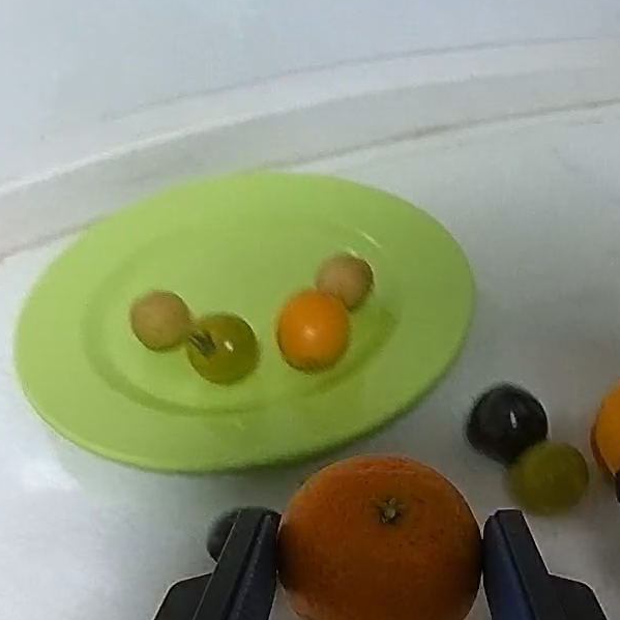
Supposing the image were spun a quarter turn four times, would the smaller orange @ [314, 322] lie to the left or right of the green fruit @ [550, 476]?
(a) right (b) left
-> (b)
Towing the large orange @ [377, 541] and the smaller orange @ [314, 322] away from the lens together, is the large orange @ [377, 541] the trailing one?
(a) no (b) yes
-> (b)
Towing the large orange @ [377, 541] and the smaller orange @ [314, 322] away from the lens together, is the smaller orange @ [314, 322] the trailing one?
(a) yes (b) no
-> (b)
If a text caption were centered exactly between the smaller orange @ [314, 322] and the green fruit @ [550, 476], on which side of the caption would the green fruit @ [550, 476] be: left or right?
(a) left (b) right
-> (b)
